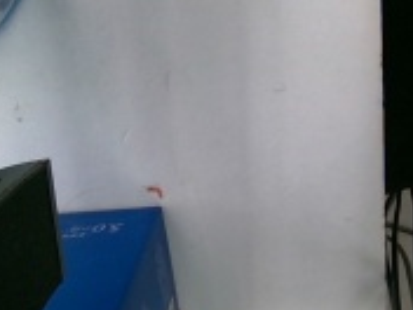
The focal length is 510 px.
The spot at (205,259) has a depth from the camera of 34.2 cm.
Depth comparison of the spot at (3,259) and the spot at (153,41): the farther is the spot at (153,41).
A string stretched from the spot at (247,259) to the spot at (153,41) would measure 15.2 cm.
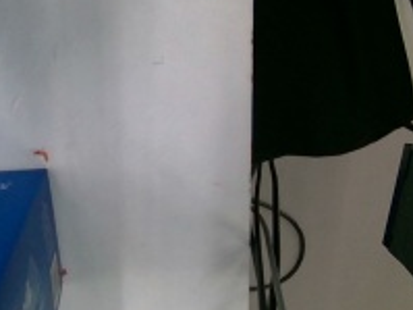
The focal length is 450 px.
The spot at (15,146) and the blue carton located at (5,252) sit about 11.0 cm from each other.
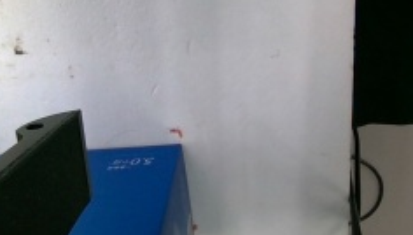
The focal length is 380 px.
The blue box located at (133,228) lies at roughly 22.1 cm from the camera.
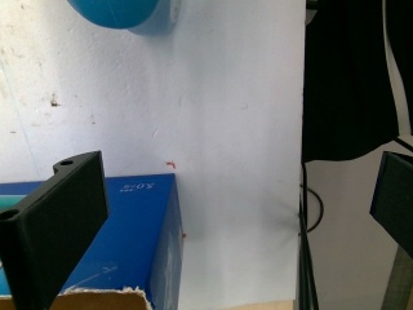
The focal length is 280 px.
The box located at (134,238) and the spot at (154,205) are 4.6 cm apart.
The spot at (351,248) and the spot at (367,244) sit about 6.3 cm from each other.
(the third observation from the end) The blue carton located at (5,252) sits 20.3 cm from the camera.
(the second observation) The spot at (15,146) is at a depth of 29.3 cm.
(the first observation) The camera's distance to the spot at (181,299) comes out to 35.3 cm.
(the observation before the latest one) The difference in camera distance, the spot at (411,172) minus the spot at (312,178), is 70.0 cm.
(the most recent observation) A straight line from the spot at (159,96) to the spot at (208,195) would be 12.6 cm long.
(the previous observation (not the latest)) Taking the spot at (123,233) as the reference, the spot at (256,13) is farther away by 6.4 cm.
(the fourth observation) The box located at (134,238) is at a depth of 21.3 cm.
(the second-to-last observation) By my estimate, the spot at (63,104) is 31.5 cm from the camera.
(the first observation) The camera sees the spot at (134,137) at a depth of 32.1 cm.
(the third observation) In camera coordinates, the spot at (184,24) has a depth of 28.7 cm.
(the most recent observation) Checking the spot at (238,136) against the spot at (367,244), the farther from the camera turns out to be the spot at (367,244).
